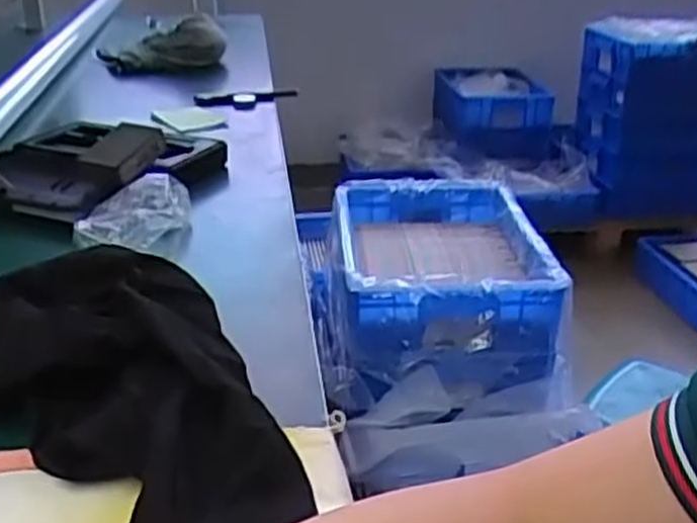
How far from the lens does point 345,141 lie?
8.832 ft

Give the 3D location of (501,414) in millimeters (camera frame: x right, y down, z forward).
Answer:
(215, 214, 1108)

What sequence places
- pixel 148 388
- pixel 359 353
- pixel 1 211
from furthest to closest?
pixel 359 353, pixel 1 211, pixel 148 388

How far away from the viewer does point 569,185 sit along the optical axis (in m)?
2.137

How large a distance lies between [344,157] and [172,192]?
7.125 ft

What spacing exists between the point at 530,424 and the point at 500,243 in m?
0.329

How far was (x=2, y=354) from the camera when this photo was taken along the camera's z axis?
421 mm

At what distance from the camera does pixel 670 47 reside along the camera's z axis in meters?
1.935

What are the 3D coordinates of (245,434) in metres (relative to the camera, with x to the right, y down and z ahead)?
(-0.048, 0.080, 0.369)

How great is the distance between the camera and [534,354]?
43.01 inches

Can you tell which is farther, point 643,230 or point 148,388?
point 643,230

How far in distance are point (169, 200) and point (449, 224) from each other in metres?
0.764

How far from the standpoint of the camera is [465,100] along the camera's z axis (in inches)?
90.15

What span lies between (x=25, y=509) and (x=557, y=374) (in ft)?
2.868

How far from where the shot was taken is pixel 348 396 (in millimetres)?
1074

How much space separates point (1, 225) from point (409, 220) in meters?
0.792

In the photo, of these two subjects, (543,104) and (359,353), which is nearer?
(359,353)

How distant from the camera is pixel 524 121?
2.278 meters

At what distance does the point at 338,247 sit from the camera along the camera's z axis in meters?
1.390

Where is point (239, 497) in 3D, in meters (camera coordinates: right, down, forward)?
(-0.048, 0.103, 0.348)

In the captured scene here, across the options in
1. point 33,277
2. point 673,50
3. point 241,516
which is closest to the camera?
point 241,516

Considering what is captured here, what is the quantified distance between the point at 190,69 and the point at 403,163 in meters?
1.415

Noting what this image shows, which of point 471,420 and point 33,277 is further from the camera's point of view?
point 471,420
